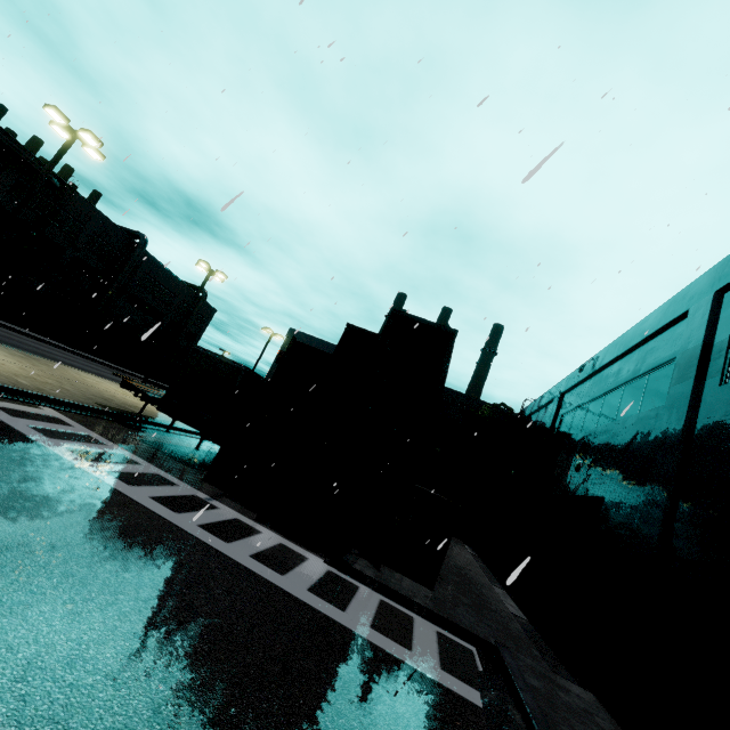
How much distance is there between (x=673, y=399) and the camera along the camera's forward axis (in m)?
9.27

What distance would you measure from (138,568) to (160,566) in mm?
385

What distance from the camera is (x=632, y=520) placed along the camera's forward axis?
941 cm

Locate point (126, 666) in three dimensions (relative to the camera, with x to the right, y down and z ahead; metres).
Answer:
(-2.38, 3.01, 3.64)

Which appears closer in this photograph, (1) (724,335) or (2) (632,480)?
(1) (724,335)

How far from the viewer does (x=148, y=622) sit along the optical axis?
14.4 ft

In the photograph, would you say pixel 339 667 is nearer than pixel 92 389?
Yes

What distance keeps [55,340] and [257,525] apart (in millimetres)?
45625

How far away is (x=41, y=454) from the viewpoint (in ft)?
26.2

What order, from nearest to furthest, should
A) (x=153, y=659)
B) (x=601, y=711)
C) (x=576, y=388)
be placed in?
(x=153, y=659) → (x=601, y=711) → (x=576, y=388)

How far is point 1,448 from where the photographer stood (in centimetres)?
735

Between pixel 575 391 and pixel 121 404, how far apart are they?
73.9ft

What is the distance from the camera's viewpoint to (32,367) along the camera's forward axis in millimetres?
16797

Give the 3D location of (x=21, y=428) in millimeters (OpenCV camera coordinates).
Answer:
(-8516, 1568, 9039)

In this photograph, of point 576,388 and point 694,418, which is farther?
point 576,388

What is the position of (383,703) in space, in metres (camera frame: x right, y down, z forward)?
(0.25, 4.54, 4.90)

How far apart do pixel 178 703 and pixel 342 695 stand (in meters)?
2.16

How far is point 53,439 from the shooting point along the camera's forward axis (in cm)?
928

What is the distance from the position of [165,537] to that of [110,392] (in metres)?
17.2

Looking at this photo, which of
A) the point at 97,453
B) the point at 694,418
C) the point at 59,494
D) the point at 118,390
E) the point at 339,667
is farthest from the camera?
the point at 118,390

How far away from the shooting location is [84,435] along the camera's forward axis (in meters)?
11.0

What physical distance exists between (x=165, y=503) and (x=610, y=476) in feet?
41.5

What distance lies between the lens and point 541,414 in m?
23.0
